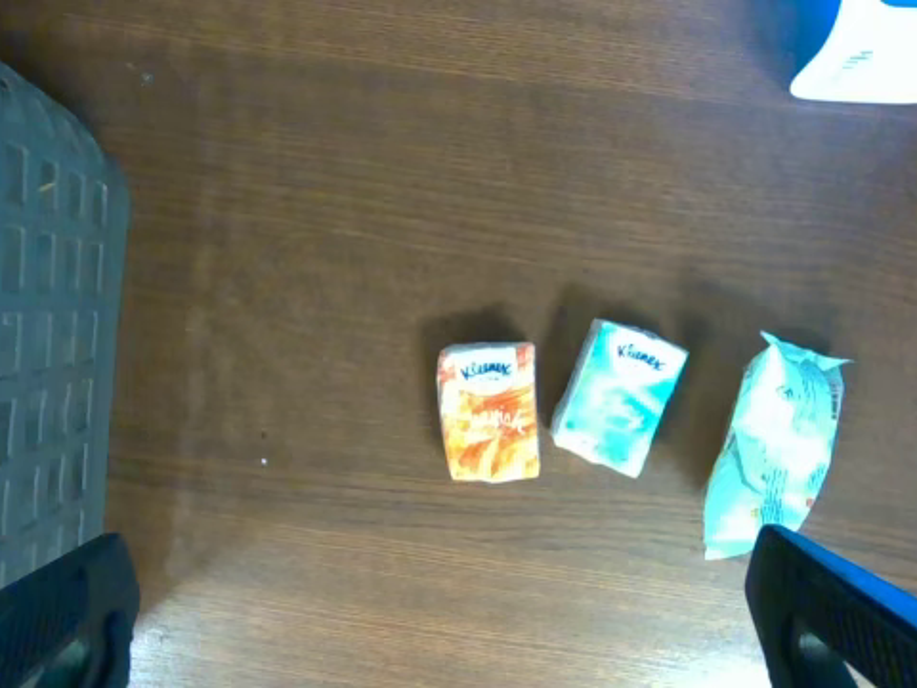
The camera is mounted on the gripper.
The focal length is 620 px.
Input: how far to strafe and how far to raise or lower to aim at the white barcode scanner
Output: right by 0.221 m, then up by 0.070 m
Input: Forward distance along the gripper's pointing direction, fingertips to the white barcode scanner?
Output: roughly 0.266 m
